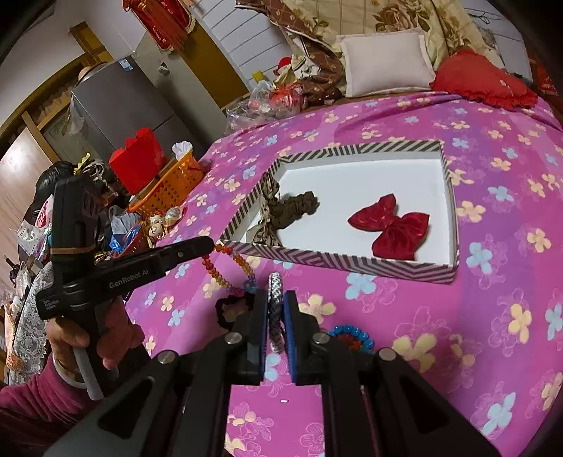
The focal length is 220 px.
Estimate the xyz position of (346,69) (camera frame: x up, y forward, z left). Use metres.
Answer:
(0.752, 0.681, -0.331)

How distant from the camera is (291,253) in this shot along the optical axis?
0.258m

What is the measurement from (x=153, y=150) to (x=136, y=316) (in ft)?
1.811

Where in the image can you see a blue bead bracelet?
(352, 338)

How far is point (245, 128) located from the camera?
93.0cm

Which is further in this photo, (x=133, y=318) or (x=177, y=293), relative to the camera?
(x=133, y=318)

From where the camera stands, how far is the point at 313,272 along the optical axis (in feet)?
0.849

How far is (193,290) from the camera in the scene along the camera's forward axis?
35.6 centimetres

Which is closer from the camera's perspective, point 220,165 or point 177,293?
point 177,293

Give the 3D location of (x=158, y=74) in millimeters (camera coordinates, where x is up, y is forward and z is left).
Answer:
(1477, 1288, 1001)

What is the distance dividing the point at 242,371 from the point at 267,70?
141.7cm

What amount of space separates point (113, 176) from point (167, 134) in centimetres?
49.2

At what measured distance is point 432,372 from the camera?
4.69 inches

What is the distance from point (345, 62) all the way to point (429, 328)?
105.8 cm

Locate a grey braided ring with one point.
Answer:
(275, 309)

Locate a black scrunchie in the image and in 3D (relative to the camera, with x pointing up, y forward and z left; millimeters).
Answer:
(232, 309), at (-94, 279, 53)

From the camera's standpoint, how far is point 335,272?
24.2cm

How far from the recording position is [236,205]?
0.477m

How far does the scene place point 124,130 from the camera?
1.039 m
